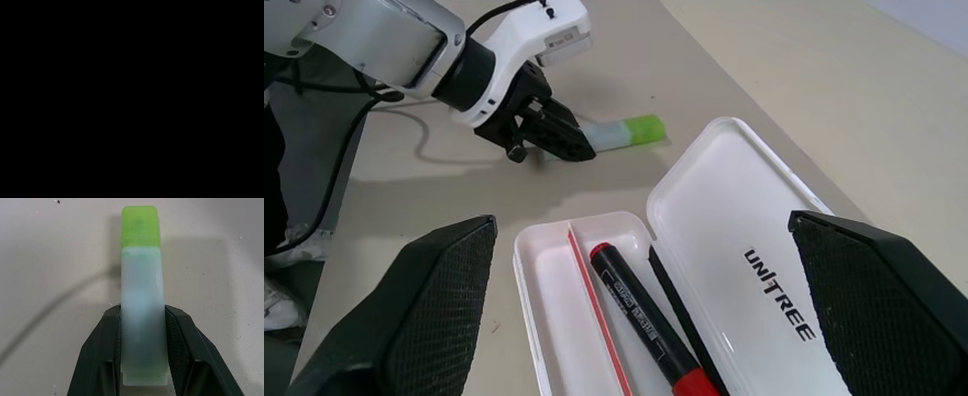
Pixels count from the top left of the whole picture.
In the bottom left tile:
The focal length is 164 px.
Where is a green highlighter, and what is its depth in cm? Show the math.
Position in the image: (141, 305)
Edges: (121, 296), (163, 296)
Apparent size = 163 - 121 = 42 px
Actual size ≈ 2.4 cm
Depth = focal length × actual size / apparent size = 164 × 2.4 / 42 = 9.4 cm
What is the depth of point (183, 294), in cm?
10.2
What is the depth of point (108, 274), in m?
0.11
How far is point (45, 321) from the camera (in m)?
0.11
